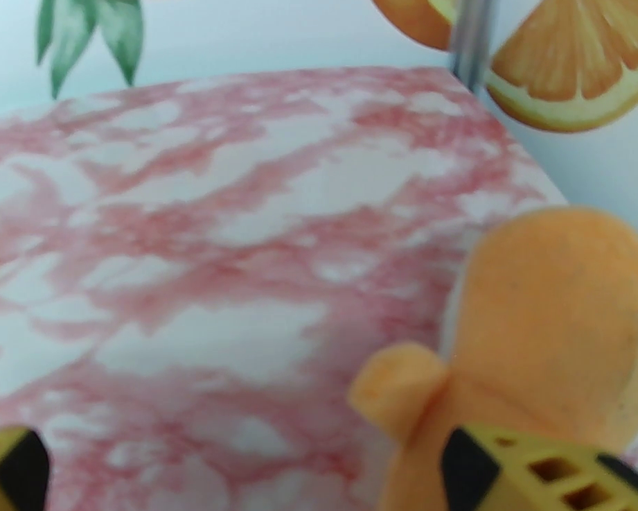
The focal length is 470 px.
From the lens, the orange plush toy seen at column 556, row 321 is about 0.138 meters away.
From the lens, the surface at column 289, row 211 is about 0.276 meters away.
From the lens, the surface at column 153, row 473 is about 0.165 meters away.
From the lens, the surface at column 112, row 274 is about 0.232 meters away.
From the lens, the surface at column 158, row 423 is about 0.181 meters away.
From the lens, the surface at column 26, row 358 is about 0.191 meters away.
